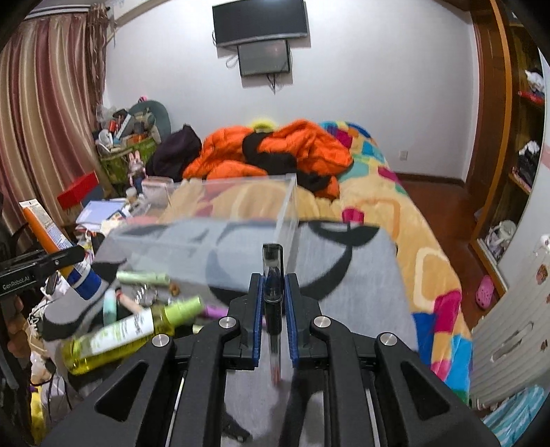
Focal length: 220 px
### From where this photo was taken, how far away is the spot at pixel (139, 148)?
Its depth is about 147.8 centimeters.

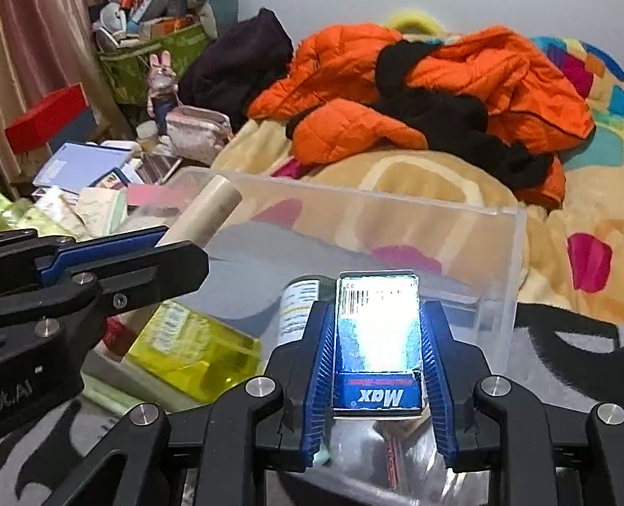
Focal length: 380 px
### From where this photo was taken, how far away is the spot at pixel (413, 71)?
Its depth is about 60.6 centimeters.

